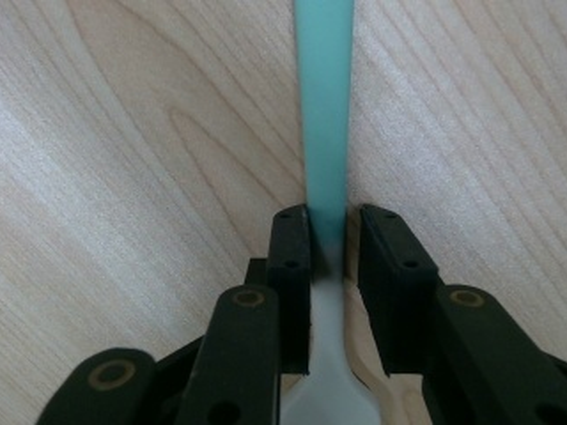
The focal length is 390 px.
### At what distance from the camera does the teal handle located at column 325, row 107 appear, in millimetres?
81

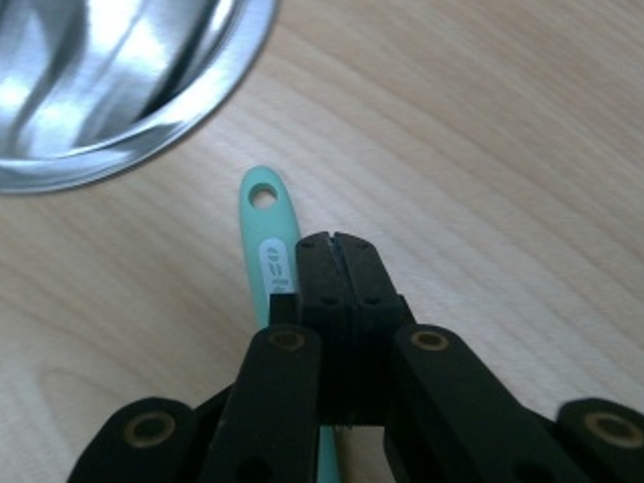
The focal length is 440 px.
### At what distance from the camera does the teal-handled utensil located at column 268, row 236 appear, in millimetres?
106

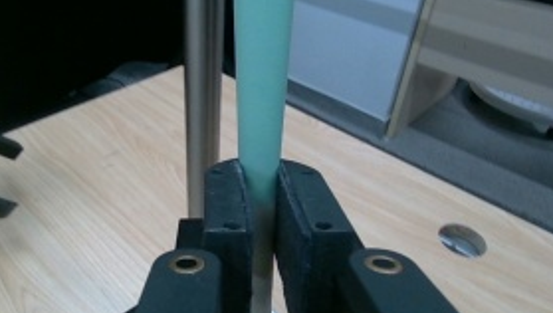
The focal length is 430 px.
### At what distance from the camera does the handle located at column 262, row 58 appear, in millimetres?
81

